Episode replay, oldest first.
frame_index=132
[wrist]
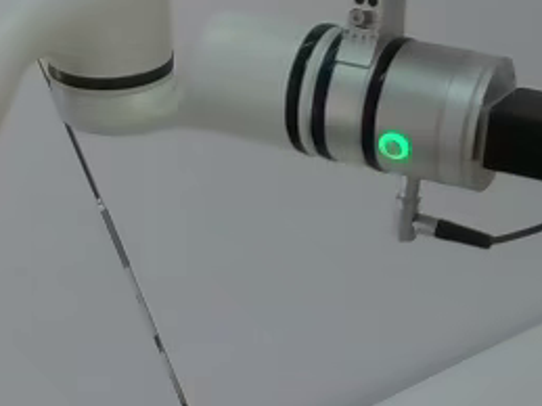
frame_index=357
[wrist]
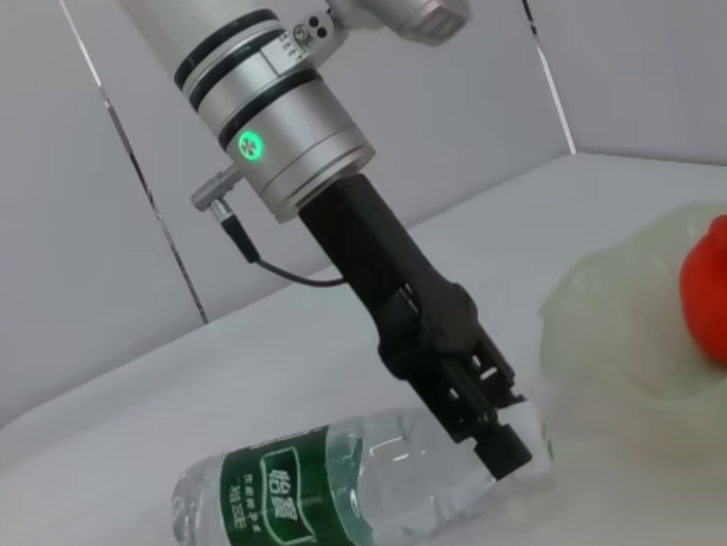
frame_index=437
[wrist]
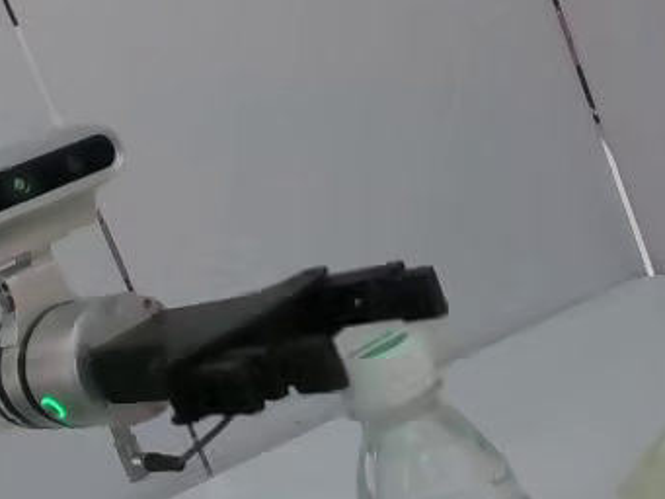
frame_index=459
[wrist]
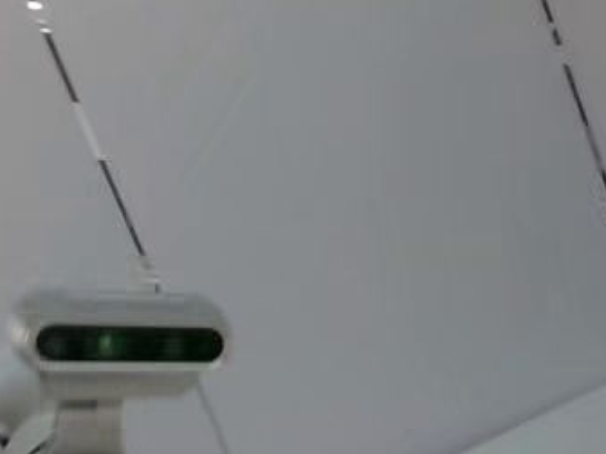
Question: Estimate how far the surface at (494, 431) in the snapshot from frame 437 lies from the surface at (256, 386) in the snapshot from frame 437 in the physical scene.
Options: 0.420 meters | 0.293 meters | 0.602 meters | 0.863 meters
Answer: 0.420 meters

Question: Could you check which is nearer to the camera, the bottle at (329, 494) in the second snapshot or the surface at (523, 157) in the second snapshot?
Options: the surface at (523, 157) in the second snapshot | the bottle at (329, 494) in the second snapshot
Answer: the bottle at (329, 494) in the second snapshot

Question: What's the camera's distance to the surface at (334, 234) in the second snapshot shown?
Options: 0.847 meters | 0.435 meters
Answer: 0.435 meters

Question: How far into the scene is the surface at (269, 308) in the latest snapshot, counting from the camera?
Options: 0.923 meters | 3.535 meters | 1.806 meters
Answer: 0.923 meters

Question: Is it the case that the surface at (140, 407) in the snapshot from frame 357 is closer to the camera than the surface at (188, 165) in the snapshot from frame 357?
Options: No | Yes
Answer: Yes

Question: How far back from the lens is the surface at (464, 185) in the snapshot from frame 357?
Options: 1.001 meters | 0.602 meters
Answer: 1.001 meters

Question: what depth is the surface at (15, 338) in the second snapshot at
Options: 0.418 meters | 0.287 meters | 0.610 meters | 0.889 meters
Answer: 0.889 meters

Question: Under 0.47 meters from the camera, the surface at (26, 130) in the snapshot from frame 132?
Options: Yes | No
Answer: No

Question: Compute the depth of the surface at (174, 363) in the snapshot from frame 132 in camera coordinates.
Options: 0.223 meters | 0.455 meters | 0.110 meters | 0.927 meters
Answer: 0.927 meters

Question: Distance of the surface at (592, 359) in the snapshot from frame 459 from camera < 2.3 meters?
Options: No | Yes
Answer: Yes

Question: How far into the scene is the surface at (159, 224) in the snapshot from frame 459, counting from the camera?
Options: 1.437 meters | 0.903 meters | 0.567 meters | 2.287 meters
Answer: 0.903 meters

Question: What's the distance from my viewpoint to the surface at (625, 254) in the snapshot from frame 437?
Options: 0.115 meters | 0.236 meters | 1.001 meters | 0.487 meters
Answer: 1.001 meters

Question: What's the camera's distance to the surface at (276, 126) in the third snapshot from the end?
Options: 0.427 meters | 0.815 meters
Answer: 0.427 meters

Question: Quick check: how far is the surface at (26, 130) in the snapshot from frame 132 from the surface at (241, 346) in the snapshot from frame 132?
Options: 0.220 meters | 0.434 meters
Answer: 0.220 meters

